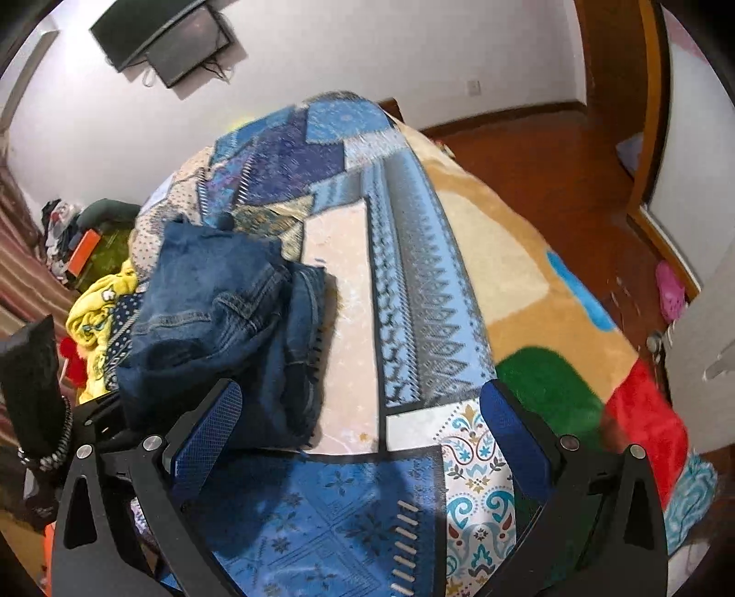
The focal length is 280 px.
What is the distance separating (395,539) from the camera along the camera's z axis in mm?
137

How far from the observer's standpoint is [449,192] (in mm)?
309

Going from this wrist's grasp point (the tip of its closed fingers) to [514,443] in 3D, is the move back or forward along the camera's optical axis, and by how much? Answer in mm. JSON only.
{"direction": "back", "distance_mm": 53}

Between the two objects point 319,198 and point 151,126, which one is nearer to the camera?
point 319,198

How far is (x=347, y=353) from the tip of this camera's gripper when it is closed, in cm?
12.3

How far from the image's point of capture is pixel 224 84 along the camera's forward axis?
96.4 cm

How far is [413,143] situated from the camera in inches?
18.97

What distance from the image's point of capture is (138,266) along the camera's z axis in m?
0.585

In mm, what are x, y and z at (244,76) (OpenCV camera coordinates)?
(-551, -1108, 962)

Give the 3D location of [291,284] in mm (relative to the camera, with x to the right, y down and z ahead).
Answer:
(-67, -21, 280)

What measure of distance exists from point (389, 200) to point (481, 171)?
1.051 metres

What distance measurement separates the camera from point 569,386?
0.158m

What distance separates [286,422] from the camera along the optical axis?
21.1 centimetres

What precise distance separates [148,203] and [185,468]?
0.885 metres

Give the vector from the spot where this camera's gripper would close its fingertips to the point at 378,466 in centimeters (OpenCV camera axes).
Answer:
(1.4, 7.9, 5.0)

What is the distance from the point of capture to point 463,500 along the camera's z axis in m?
0.142

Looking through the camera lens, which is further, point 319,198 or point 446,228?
point 319,198

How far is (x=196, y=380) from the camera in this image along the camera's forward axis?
0.579 ft

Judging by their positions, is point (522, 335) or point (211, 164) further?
point (211, 164)

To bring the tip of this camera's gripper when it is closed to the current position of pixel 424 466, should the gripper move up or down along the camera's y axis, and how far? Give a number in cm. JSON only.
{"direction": "down", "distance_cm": 7.3}

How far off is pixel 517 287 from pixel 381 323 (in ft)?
0.408

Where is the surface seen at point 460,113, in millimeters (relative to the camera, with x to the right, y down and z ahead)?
(587, -1092, 1278)

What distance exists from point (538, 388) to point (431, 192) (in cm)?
24.8

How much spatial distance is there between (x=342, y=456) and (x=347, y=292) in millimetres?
157

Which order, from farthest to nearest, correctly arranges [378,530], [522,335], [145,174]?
[145,174], [522,335], [378,530]

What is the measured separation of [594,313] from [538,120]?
1696 mm

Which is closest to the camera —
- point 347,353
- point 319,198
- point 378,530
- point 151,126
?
point 378,530
